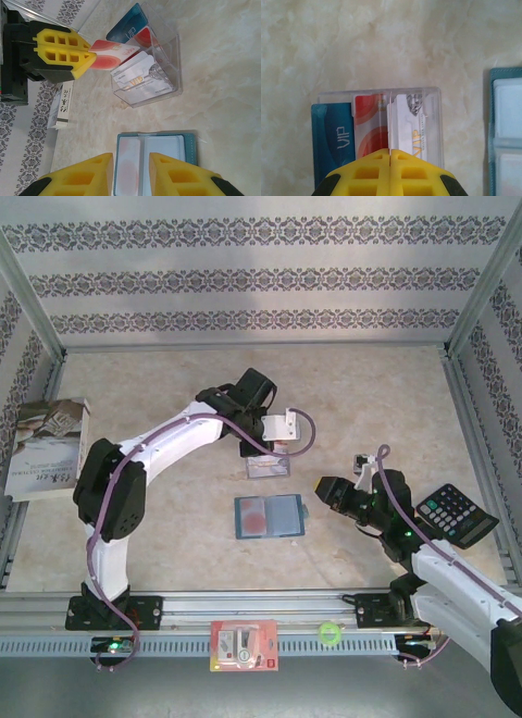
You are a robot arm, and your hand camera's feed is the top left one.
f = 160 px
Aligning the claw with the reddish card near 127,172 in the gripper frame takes 0 in to the left and 5 in down.
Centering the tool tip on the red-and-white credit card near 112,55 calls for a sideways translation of 1 in to the left.
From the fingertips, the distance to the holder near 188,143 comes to 4 in.
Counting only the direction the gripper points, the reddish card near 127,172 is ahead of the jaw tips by 4 in.
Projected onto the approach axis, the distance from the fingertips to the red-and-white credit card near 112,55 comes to 5 in.
